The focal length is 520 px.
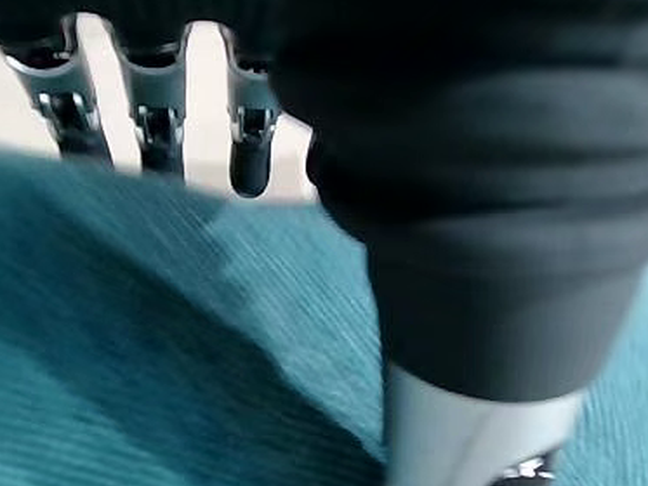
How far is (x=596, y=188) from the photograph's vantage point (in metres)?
0.059

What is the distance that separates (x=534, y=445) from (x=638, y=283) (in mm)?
25

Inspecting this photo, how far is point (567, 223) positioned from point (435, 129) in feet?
0.055

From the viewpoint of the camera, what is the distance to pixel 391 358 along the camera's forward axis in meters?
0.076

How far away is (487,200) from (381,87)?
1.6 centimetres

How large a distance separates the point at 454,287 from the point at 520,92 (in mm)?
21

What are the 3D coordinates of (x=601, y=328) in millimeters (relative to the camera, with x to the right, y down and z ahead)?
(33, 11, 67)

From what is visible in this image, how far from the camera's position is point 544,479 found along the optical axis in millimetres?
79

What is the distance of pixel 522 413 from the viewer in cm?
7.1

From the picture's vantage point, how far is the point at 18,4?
0.083 meters

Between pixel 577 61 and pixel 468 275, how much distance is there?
0.022m

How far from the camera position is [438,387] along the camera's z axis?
70 mm

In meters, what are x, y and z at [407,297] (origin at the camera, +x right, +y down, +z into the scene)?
(0.010, 0.007, 0.067)

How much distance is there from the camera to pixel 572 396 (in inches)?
2.88

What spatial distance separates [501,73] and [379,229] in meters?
0.019

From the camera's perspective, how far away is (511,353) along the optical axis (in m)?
0.065

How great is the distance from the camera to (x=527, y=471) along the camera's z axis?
0.077 m

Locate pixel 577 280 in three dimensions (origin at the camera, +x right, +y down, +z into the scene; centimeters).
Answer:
(2.7, 0.4, 6.1)
